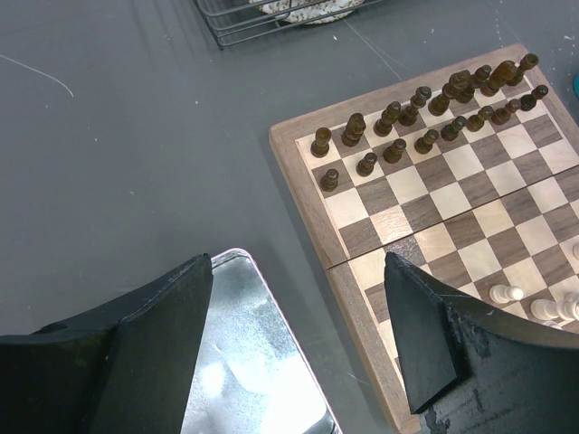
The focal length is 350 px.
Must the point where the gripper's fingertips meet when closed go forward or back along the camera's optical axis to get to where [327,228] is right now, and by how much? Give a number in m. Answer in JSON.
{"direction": "forward", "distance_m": 0.160}

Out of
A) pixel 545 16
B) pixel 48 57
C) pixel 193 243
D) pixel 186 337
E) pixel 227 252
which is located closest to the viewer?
pixel 186 337

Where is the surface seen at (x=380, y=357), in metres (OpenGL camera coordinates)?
(0.070, -0.114, -0.286)

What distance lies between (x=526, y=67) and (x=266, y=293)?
0.323m

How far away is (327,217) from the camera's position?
311 millimetres

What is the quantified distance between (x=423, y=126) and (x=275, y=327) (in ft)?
0.768

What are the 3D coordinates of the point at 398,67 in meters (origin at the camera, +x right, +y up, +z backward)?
(0.114, 0.164, -0.383)

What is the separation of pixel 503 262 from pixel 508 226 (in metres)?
0.034

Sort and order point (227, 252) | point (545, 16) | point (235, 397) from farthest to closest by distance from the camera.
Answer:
1. point (545, 16)
2. point (235, 397)
3. point (227, 252)

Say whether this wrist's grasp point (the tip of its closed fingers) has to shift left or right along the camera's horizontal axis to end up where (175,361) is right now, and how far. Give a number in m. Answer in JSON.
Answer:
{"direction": "left", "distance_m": 0.037}

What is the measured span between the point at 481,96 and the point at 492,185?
9.5 cm

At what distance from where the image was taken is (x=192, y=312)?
0.400 ft

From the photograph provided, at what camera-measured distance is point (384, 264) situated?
0.996ft

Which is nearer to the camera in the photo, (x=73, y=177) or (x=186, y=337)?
(x=186, y=337)

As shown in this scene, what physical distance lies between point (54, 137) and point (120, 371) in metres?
0.352

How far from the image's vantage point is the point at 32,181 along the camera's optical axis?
13.06 inches

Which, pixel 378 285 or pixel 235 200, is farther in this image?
pixel 235 200

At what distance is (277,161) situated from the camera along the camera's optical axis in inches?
13.47

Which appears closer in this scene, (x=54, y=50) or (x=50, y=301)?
(x=50, y=301)

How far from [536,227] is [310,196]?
209 millimetres

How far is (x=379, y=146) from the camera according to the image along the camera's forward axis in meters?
0.331

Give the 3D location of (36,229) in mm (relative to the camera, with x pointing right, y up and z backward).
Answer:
(-237, -11, -321)

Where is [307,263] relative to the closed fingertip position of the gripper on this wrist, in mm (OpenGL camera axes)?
(11, -23, -177)

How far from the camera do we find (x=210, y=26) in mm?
358

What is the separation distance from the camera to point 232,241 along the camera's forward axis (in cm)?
32.8

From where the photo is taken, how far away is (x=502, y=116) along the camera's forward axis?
337 millimetres

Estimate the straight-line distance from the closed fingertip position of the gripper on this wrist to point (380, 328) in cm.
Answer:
17.4
